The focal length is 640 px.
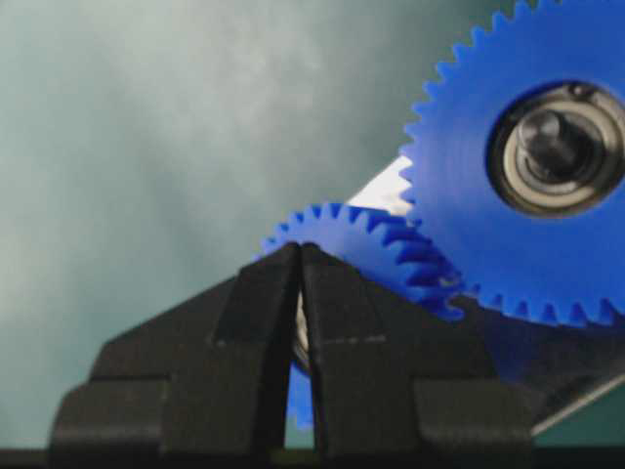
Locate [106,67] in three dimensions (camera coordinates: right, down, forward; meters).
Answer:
(-0.119, -0.104, 0.374)

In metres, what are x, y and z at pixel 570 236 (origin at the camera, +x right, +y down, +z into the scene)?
(0.060, -0.002, 0.145)

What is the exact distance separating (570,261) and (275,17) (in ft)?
0.679

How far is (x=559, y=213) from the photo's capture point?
0.151 meters

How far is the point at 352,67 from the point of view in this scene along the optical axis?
27.0cm

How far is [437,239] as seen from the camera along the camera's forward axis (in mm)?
163

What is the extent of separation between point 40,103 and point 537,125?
35.6 centimetres

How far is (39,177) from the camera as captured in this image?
39.4 cm

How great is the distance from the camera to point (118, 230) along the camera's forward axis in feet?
1.120

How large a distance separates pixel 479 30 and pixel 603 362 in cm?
9.8

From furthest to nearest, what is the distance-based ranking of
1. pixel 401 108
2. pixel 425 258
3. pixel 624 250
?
pixel 401 108, pixel 425 258, pixel 624 250

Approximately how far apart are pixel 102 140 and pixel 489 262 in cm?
27.2

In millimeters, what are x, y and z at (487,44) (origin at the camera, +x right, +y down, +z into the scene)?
(47, -52, 166)

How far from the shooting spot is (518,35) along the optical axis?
6.36 inches

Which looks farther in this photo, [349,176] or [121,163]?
[121,163]

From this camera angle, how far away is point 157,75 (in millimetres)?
345

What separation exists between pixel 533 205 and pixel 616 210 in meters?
0.020

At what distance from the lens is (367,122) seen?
0.261 meters

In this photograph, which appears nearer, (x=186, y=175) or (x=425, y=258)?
(x=425, y=258)

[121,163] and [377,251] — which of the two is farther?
[121,163]

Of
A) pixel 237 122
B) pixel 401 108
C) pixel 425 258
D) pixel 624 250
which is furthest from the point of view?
pixel 237 122

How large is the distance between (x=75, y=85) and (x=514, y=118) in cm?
30.7

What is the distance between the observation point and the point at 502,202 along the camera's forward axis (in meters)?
0.156
